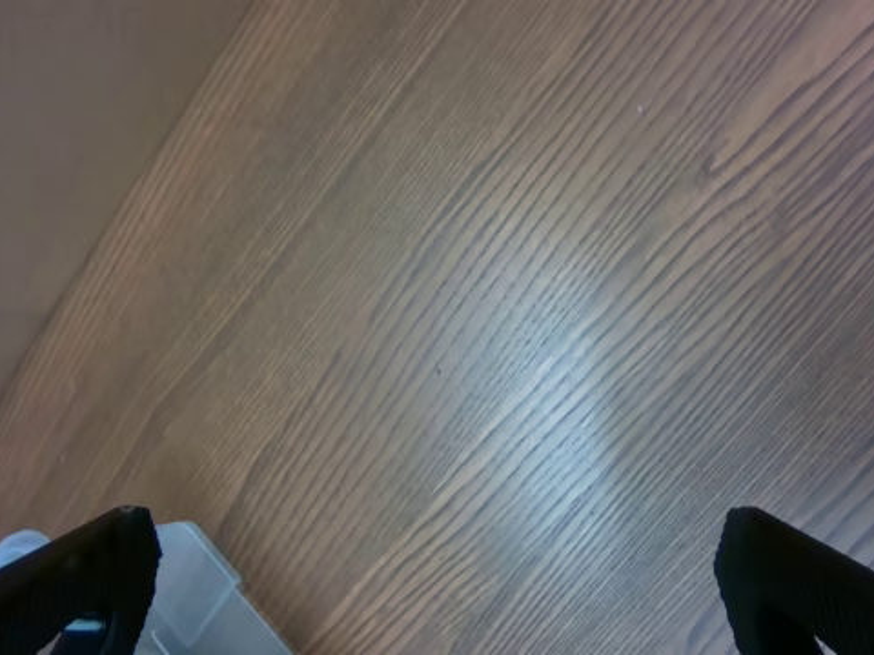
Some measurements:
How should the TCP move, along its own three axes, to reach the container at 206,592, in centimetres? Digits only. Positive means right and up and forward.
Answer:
-17.1, -30.2, 25.1
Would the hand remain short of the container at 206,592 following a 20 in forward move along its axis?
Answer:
No.
